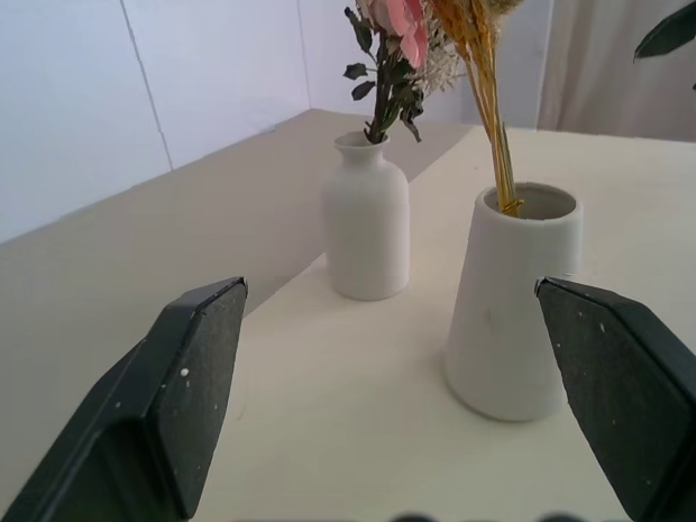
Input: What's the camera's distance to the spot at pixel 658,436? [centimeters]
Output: Approximately 6.4 cm.
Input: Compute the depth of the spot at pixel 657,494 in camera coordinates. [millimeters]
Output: It's 65 mm away.
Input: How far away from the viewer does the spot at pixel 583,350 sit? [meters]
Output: 0.084 m or so.
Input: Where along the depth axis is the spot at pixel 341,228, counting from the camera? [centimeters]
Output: The depth is 38.0 cm.
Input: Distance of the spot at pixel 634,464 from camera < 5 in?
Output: Yes
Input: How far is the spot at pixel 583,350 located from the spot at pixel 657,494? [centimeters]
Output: That's roughly 2.6 cm.
